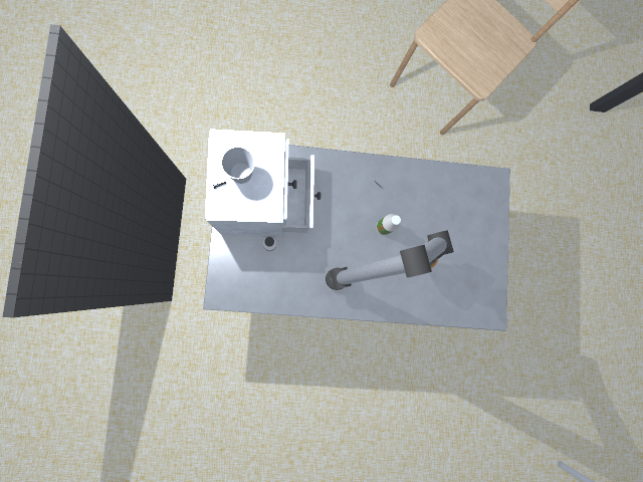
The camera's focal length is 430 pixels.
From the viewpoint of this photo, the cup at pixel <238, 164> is 1.19m away.
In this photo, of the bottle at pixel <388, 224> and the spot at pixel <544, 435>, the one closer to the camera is the bottle at pixel <388, 224>.
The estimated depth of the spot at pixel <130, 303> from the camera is 1.50m.
